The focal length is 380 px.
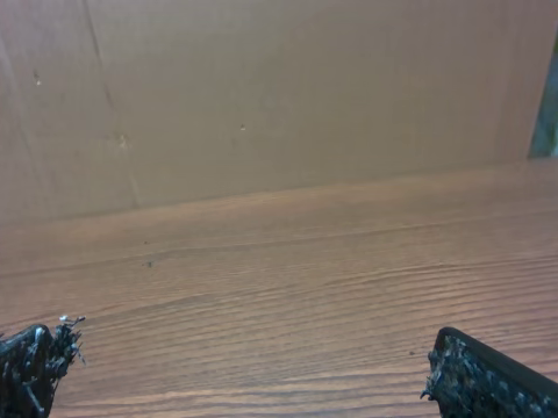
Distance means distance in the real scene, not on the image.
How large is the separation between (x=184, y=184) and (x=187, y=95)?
0.471ft

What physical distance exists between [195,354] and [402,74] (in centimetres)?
48.8

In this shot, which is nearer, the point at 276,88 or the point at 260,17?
the point at 260,17

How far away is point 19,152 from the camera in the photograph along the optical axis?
565mm

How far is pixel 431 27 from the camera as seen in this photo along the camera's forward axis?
1.813 feet

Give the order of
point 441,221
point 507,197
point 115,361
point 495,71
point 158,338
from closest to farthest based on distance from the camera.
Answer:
point 115,361 < point 158,338 < point 441,221 < point 507,197 < point 495,71

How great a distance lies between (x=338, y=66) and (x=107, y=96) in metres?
0.35

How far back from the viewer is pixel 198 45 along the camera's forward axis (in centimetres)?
52.7

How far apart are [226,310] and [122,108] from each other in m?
0.36

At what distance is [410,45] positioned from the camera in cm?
56.1

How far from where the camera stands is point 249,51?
21.22 inches

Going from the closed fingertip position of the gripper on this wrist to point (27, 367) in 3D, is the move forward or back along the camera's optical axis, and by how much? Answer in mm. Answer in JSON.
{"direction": "back", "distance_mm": 20}

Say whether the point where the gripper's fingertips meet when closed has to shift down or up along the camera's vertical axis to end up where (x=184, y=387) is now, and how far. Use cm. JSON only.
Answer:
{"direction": "down", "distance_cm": 10.9}

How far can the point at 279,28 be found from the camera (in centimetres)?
53.0

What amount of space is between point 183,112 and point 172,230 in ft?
0.60

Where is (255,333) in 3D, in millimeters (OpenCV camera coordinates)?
(-22, 114, 345)

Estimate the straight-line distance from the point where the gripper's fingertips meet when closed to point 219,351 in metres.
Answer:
0.26

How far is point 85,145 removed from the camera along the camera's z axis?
22.52 inches

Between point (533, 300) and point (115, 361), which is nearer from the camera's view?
point (115, 361)

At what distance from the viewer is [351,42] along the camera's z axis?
0.55 m

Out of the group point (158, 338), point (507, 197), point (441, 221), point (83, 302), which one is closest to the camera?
point (158, 338)

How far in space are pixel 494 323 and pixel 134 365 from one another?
0.31 metres

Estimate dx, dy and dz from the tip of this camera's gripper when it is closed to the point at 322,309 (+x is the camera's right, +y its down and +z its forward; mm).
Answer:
(49, 63, 275)

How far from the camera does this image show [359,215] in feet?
1.75

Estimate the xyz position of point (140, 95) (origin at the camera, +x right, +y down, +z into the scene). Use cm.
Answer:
(-20.8, -17.0, 54.9)

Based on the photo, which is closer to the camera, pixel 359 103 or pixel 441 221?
pixel 441 221

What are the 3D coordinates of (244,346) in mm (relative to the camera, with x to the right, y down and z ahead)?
(-31, 122, 333)
